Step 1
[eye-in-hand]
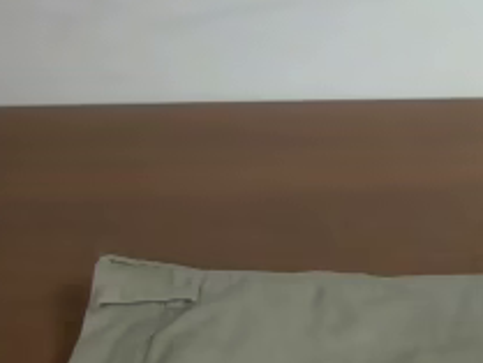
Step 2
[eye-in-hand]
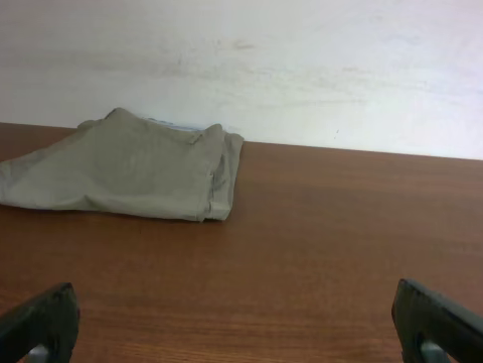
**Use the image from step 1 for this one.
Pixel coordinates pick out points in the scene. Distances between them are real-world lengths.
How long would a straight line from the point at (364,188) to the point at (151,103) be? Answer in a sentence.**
The point at (151,103) lies at a distance from the point at (364,188) of about 22.7 cm.

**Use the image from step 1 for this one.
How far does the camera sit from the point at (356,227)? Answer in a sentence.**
The point at (356,227) appears at a camera distance of 48.2 cm.

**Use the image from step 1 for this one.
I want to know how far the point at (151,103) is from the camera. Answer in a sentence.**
The z-distance from the camera to the point at (151,103) is 66.5 cm.

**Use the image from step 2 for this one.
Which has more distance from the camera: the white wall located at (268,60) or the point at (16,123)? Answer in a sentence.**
Given the point at (16,123) and the white wall located at (268,60), the farther one from the lens is the point at (16,123).

